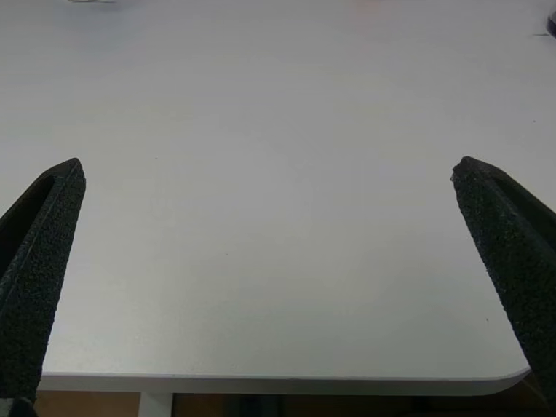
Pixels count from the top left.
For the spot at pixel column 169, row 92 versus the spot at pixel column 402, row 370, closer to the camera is the spot at pixel column 402, row 370.
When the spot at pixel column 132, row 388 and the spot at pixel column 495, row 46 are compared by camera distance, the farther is the spot at pixel column 495, row 46.
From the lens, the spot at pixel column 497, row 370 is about 22.4 cm away.
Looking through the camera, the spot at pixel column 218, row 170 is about 30.6 cm away.
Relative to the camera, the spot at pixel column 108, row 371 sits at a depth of 21.1 cm.
